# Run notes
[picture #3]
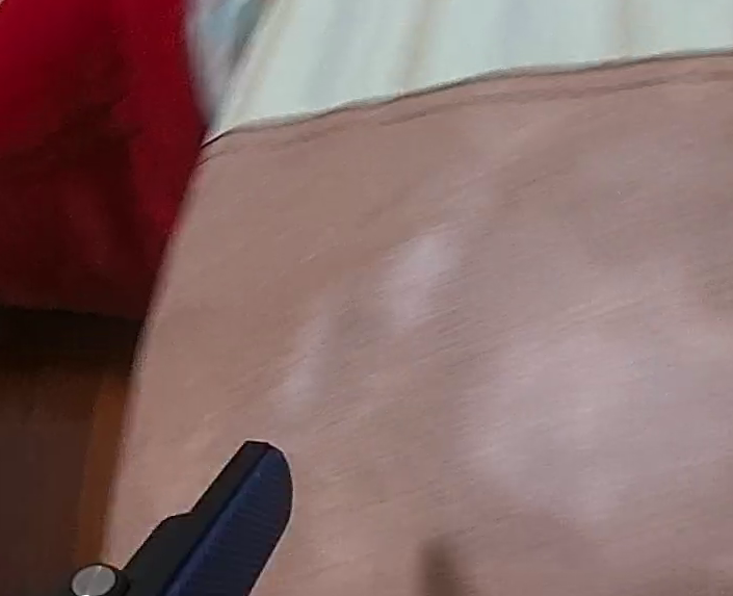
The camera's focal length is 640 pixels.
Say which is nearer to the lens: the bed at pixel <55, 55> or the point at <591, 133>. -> The point at <591, 133>
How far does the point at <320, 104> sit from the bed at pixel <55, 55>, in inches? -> Approximately 9.4 inches
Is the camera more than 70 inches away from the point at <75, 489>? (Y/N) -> N
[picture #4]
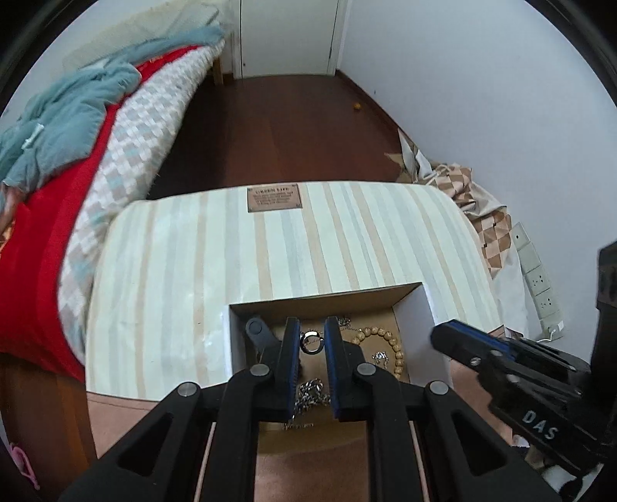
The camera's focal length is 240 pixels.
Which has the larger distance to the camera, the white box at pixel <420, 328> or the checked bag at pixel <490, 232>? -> The checked bag
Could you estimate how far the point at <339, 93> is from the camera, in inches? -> Approximately 60.0 inches
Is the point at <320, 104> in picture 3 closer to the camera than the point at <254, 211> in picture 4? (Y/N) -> Y
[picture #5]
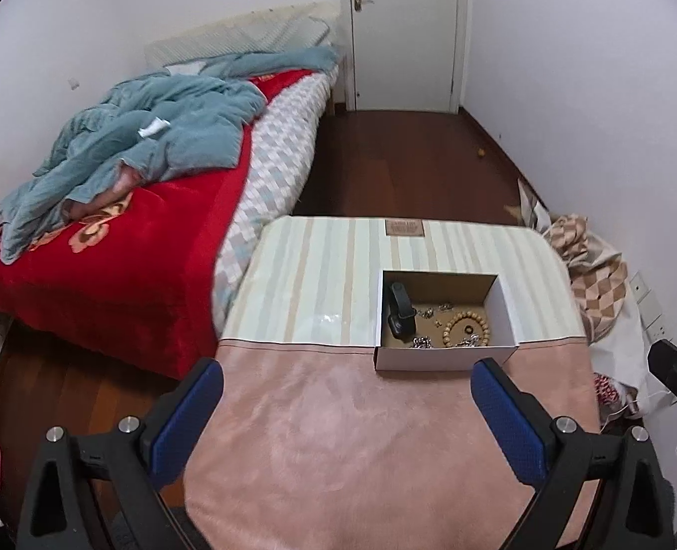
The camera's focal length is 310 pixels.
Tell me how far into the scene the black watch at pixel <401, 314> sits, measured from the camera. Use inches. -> Approximately 15.9 inches
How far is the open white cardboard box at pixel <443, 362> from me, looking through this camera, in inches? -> Approximately 14.4 inches
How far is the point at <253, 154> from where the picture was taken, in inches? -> Approximately 29.9 inches
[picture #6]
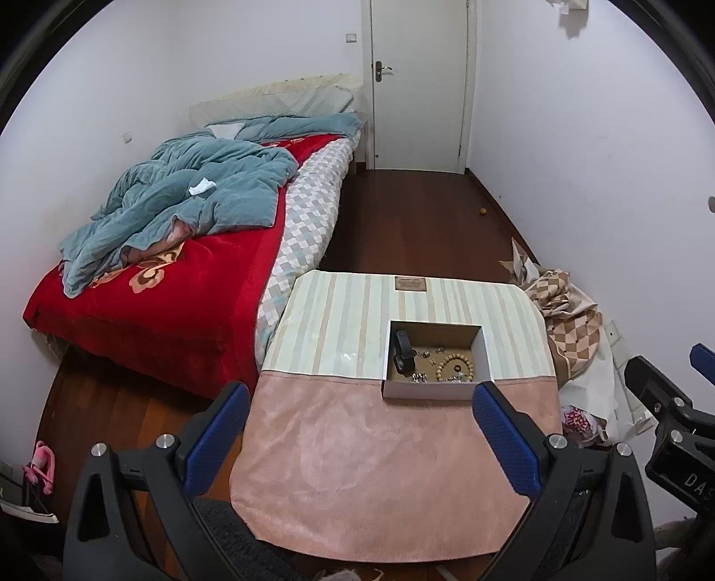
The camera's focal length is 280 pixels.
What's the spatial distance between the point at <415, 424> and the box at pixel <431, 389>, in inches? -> Approximately 2.7 inches
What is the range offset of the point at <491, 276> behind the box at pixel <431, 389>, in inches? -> Approximately 36.5 inches
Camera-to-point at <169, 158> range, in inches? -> Approximately 39.8 inches
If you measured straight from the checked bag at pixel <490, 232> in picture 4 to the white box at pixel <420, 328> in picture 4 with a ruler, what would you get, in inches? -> Approximately 26.0 inches
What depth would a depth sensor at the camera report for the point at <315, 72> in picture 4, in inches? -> Approximately 67.6 inches
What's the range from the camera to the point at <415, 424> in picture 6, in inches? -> Approximately 16.8 inches
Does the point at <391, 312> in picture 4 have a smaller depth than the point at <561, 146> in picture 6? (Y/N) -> Y
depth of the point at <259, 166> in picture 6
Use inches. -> Approximately 36.9 inches
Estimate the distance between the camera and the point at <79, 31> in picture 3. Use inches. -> Approximately 13.7 inches
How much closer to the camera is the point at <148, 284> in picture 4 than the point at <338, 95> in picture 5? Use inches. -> 75.5 inches
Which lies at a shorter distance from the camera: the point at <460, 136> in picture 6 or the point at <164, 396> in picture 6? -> The point at <164, 396> in picture 6
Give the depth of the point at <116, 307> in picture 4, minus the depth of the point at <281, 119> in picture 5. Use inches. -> -27.7 inches
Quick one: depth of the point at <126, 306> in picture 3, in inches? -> Approximately 24.4 inches
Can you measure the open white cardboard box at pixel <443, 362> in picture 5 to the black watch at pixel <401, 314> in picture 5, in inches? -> Approximately 3.4 inches
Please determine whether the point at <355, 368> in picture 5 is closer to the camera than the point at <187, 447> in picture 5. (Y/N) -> N
